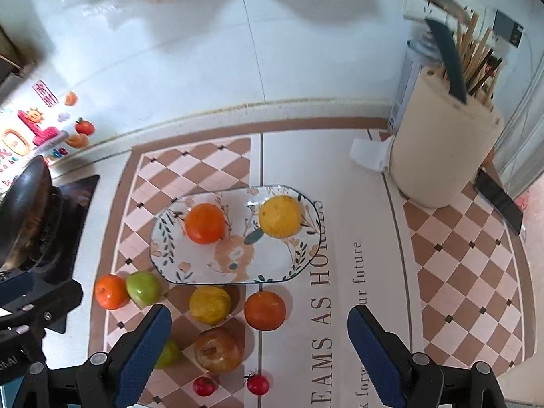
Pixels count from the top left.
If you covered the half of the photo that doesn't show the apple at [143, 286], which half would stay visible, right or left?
Left.
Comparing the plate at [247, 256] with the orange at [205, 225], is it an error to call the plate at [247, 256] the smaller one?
Yes.
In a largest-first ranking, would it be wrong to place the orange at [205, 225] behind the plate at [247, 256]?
No.
